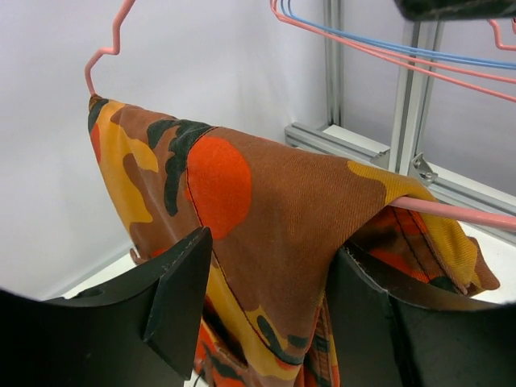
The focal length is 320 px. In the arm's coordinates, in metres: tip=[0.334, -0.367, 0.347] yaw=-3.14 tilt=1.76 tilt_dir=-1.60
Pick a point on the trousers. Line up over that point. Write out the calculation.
Trousers: at (275, 193)
Going straight down, the gripper lands at: (264, 234)
Offset right in the picture ≈ 0.009 m
Offset up in the picture ≈ 0.004 m
Picture right, in the arm's axes = (cos(yaw), sin(yaw)) = (cos(-3.14), sin(-3.14)) = (-1.000, -0.002)
Picture up, in the arm's axes = (-sin(yaw), cos(yaw)) = (0.002, -1.000)
Move = offset right · picture right + offset up · picture up = 0.009 · (-1.000, -0.002) + 0.004 · (0.002, -1.000) = (-0.009, -0.004) m
New position = tip + move = (0.334, -0.367) + (-0.009, -0.004) = (0.325, -0.371) m
Length of the move = √((-0.009)² + (-0.004)²) = 0.010 m
Already lined up (within 0.02 m)? 0.010 < 0.02, so yes
